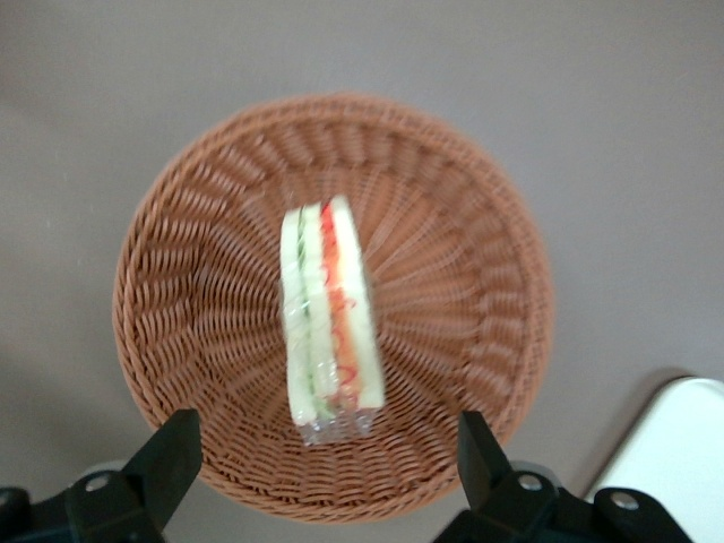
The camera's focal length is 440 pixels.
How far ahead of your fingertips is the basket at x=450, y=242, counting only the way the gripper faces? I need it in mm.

About 172 mm.

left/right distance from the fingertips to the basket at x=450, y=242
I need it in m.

0.077 m right.

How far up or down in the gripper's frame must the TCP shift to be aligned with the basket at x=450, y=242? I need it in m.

0.050 m up.

